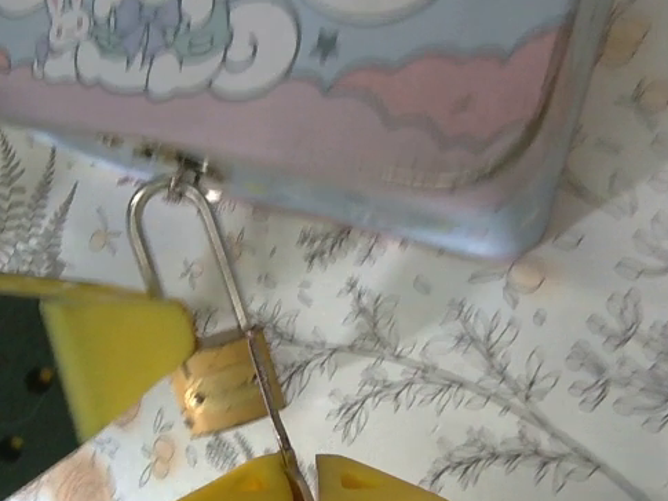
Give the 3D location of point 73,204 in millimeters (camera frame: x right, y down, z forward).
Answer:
(-110, -20, 221)

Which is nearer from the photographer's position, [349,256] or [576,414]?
[576,414]

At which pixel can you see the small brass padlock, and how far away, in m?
(225, 386), 0.149 m

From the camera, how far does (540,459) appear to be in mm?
136

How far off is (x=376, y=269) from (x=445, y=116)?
0.081m

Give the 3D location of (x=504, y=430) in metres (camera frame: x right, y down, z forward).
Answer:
(0.045, 0.047, 0.141)

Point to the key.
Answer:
(276, 427)

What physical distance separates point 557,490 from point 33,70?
166mm

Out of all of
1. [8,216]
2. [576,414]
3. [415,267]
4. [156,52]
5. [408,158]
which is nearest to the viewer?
[408,158]

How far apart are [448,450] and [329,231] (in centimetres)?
7.4

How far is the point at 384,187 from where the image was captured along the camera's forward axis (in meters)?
0.089

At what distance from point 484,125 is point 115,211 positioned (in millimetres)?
168

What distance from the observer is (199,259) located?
0.190 meters

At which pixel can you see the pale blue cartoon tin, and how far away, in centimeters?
(305, 36), 9.9 centimeters

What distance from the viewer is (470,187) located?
0.272ft

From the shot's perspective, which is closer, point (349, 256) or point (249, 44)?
point (249, 44)

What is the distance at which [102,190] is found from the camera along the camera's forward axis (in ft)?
0.708

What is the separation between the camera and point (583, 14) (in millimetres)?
87

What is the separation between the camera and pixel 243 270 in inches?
7.16

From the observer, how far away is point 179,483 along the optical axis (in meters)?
0.175
